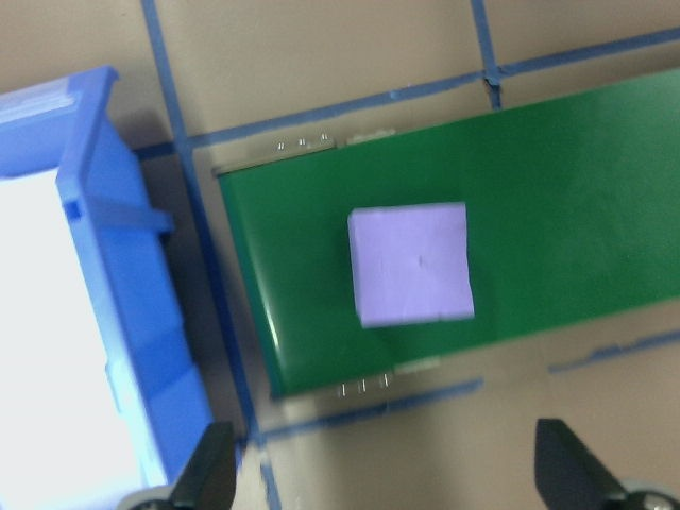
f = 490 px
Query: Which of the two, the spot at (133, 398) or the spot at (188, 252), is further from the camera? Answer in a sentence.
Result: Seen from the camera, of the spot at (133, 398) and the spot at (188, 252) the further one is the spot at (188, 252).
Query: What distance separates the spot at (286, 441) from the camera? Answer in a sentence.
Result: Looking through the camera, the spot at (286, 441) is about 38.3 cm away.
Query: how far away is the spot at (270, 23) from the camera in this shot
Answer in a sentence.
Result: The distance from the camera to the spot at (270, 23) comes out to 36.7 cm.
